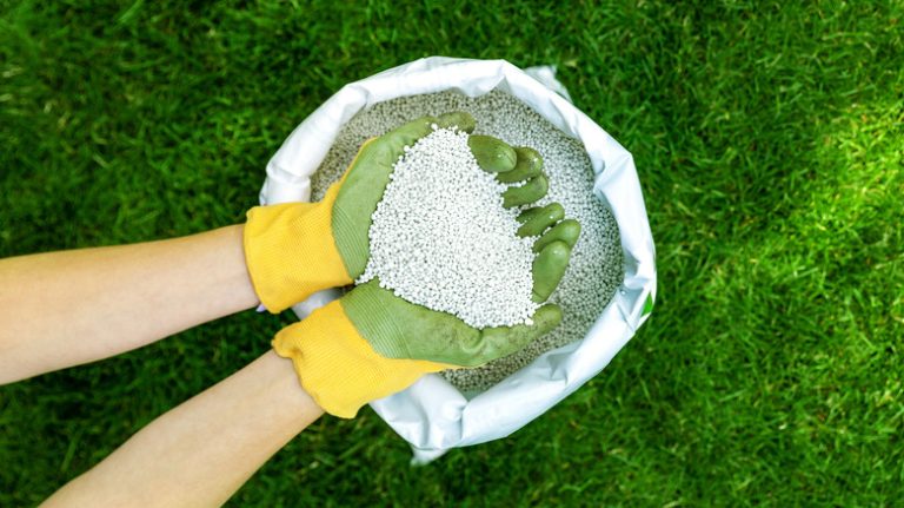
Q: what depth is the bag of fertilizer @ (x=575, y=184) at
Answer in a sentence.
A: The camera sees the bag of fertilizer @ (x=575, y=184) at a depth of 766 mm.
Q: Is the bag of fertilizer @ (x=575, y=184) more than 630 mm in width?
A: No
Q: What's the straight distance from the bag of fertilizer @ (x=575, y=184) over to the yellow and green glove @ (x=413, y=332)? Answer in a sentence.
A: The distance of the bag of fertilizer @ (x=575, y=184) from the yellow and green glove @ (x=413, y=332) is about 178 mm.
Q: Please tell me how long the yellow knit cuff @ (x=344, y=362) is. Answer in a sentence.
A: The actual length of the yellow knit cuff @ (x=344, y=362) is close to 94 mm.
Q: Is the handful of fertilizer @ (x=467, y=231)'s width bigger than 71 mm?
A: Yes
